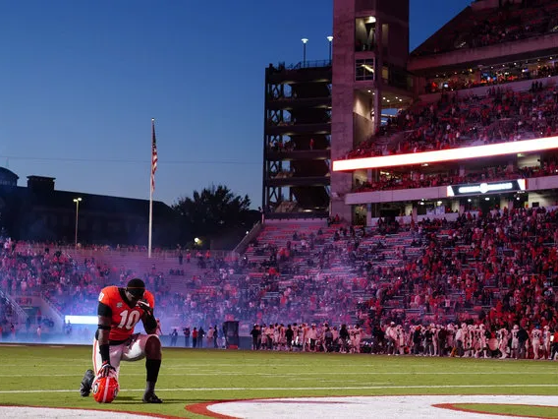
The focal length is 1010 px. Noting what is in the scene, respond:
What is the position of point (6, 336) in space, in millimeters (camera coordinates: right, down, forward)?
(-12773, 5961, 47250)

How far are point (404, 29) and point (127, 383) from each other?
189 feet

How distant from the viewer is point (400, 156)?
60956 mm

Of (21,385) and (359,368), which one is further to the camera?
(359,368)

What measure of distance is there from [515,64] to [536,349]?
31810 mm

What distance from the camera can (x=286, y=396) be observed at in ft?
42.0

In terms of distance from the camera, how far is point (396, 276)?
50.0 metres

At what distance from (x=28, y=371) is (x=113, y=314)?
28.1ft

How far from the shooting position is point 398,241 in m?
55.2

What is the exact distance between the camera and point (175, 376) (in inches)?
714

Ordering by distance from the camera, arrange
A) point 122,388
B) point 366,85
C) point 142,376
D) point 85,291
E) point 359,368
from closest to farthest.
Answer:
point 122,388, point 142,376, point 359,368, point 85,291, point 366,85

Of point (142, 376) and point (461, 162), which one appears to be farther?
point (461, 162)

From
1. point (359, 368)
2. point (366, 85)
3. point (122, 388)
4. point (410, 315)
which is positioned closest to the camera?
point (122, 388)

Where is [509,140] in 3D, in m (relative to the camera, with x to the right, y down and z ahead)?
(12.72, -3.82, 55.75)

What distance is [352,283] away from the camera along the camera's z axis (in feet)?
169

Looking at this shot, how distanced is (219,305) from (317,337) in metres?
10.7

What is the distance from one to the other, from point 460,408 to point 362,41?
58563 mm

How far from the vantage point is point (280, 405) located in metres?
10.8

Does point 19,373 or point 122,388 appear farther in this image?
point 19,373

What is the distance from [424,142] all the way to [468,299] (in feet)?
59.1

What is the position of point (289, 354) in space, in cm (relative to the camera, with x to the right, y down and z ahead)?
(37, 520, 3619)

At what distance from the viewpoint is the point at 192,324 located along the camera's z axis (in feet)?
178

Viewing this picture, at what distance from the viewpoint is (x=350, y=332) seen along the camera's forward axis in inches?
1723
